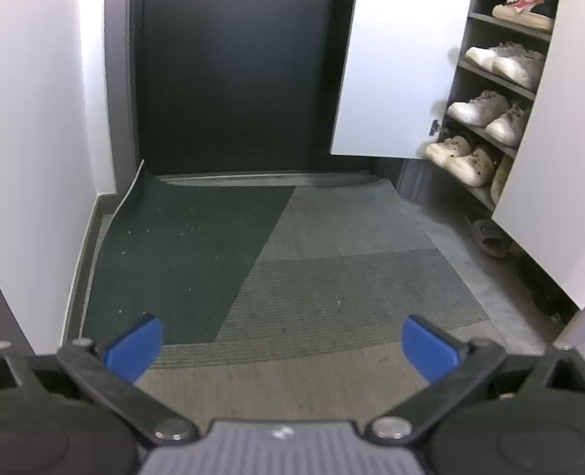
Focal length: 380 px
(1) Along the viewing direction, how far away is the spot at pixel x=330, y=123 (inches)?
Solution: 49.3
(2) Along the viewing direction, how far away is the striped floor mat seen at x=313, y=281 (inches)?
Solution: 35.8
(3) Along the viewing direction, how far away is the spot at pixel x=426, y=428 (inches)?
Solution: 2.4
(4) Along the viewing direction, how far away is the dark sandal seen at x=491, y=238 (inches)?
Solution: 44.2
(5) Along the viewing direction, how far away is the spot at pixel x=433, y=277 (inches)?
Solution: 38.2
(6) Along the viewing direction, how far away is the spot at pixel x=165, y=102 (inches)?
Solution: 42.7
